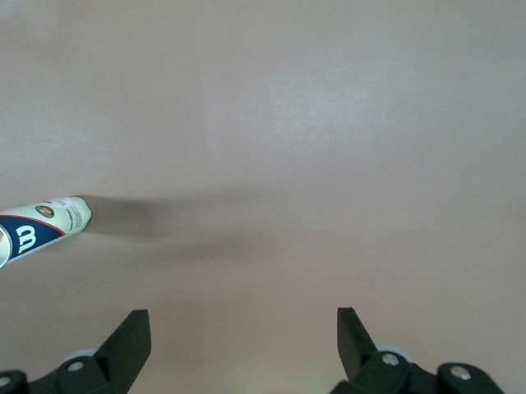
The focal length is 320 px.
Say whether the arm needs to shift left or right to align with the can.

left

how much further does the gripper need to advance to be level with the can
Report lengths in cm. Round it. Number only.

29

